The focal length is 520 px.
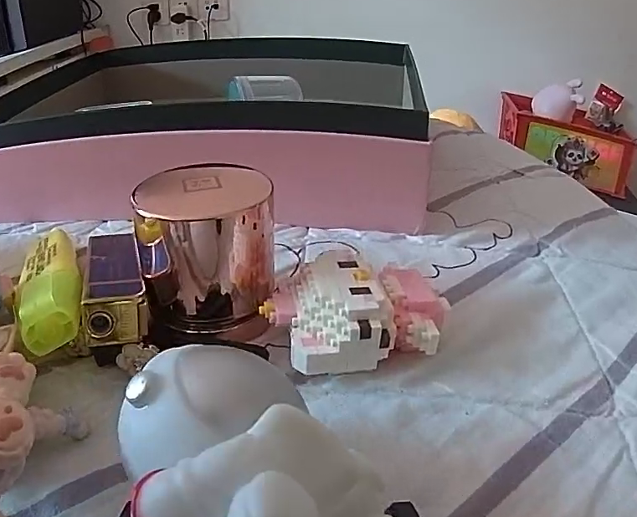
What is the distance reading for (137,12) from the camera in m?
1.288

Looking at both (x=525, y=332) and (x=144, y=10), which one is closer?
(x=525, y=332)

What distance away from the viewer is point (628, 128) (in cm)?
123.6

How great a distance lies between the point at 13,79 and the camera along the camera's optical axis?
0.985m

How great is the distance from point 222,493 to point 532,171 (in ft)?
0.976

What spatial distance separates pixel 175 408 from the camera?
92 millimetres

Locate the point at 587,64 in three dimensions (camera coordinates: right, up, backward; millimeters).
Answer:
(710, 557, -1182)

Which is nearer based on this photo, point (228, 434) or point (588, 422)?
point (228, 434)

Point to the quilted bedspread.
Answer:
(567, 399)

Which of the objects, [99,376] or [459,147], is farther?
[459,147]

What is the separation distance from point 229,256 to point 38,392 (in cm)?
7.5

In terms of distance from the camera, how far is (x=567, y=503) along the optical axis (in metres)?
0.113

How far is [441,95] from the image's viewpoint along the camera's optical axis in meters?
1.311

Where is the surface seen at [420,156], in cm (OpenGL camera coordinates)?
(4.3, 4.4, -21.3)

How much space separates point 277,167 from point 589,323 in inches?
5.62

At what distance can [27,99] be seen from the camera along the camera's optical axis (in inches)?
13.05

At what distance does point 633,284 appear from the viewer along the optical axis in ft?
0.678
